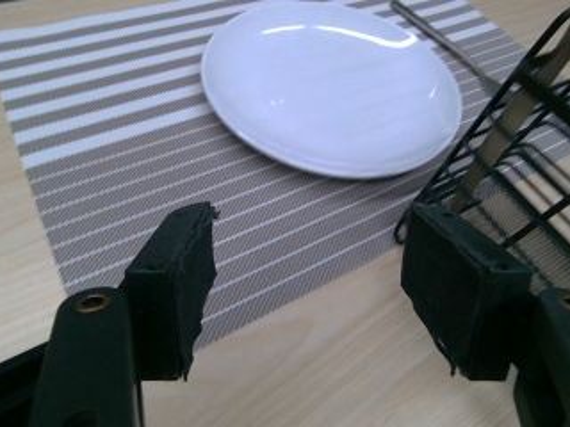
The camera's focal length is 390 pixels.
Input: does the camera sit more than 180 millimeters from the striped placemat @ (104, 114)
Format: JSON
Output: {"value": true}
Input: Compute the depth of the spot at (38, 257) in camera coordinates. (in mm) Format: JSON
Output: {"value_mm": 210}
Input: Need the closer of the spot at (81, 127) and the white plate @ (332, 84) to the camera. Format: JSON
Output: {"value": "spot at (81, 127)"}
Input: How far back from the lens is the spot at (332, 399), in mm? Format: JSON
Output: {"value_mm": 190}
Input: Ranking the spot at (205, 32) and the spot at (223, 390) by distance from the camera, which comes out farther? Format: JSON
Output: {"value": "spot at (205, 32)"}
Input: Is it the case that the spot at (325, 207) lies farther from the camera than the spot at (455, 29)? Format: JSON
Output: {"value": false}
